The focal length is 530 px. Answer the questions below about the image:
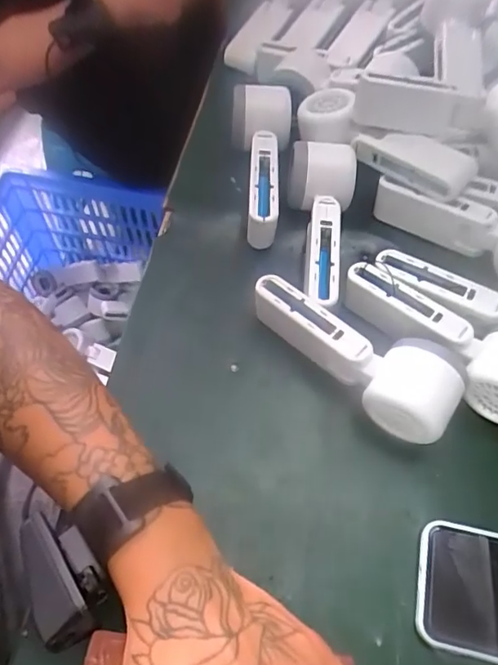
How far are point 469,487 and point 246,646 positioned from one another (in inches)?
7.63

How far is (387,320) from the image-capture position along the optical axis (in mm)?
399

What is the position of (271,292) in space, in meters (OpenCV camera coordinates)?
(0.017, -0.030, 0.396)

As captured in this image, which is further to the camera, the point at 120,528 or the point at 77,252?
the point at 77,252

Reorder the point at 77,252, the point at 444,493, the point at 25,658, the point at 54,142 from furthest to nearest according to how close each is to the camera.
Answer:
the point at 77,252 > the point at 54,142 > the point at 444,493 > the point at 25,658

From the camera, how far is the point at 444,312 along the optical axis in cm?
38.8

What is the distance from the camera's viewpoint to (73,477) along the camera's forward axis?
11.65 inches

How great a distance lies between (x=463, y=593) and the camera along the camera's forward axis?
329 mm

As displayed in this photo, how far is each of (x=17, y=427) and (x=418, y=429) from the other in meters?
0.256

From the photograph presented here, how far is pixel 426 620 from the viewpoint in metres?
0.324

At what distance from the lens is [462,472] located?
36.6 cm

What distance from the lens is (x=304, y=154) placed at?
17.81 inches

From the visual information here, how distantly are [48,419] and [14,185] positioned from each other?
723mm

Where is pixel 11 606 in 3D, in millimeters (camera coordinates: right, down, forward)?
(-206, 237, 458)

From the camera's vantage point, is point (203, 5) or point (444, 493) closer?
point (444, 493)

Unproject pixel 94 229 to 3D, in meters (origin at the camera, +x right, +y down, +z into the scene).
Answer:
(-0.283, -0.188, 0.968)

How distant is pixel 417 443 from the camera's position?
365mm

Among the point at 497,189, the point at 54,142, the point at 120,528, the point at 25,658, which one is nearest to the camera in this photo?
the point at 120,528

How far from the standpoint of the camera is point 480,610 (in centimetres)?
32.4

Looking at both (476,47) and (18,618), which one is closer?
(18,618)

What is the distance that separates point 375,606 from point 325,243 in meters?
0.269

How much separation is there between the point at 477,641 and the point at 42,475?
277mm

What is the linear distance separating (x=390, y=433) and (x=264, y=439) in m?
0.091
